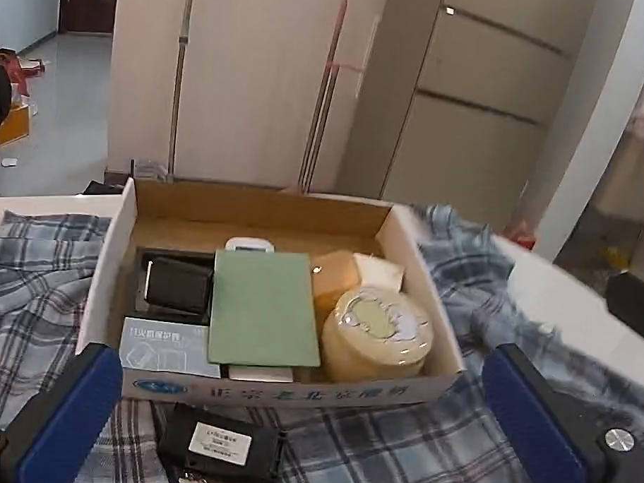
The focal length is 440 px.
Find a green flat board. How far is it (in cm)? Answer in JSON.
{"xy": [265, 310], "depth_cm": 28.7}
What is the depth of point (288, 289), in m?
0.304
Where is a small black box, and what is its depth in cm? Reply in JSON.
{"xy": [223, 444], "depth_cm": 21.3}
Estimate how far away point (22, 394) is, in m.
0.210
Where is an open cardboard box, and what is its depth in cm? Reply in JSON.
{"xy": [276, 389], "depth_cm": 23.8}
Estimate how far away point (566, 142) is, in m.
1.461
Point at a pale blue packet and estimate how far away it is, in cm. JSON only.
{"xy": [163, 345], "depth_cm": 25.2}
